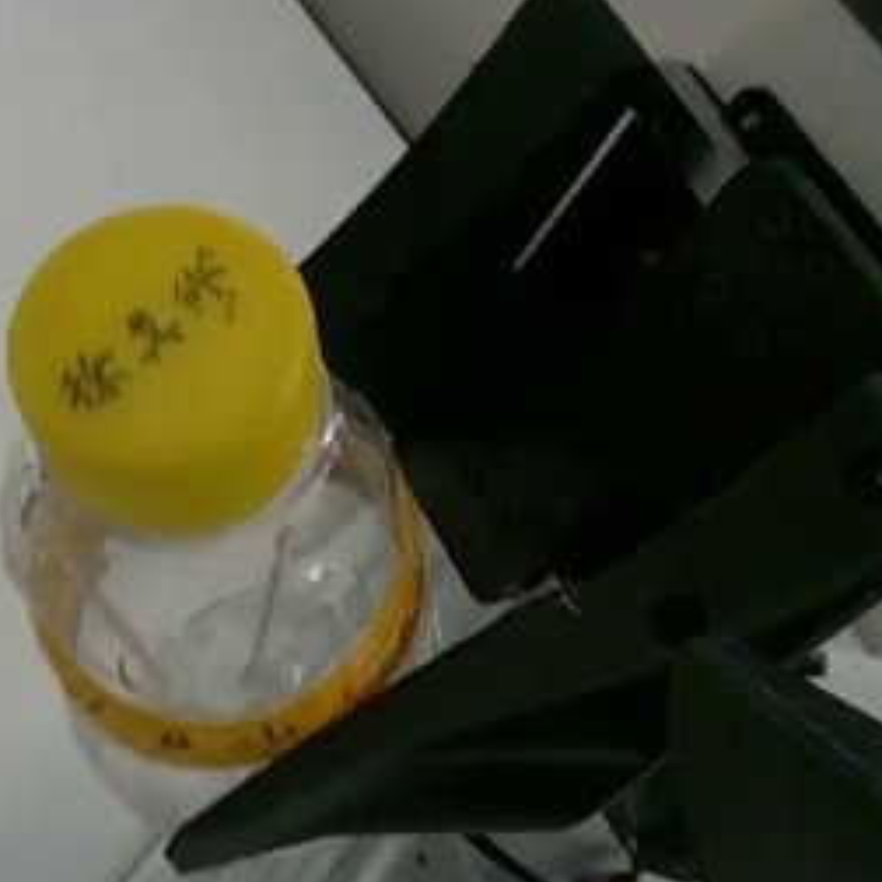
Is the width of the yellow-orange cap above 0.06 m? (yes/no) No
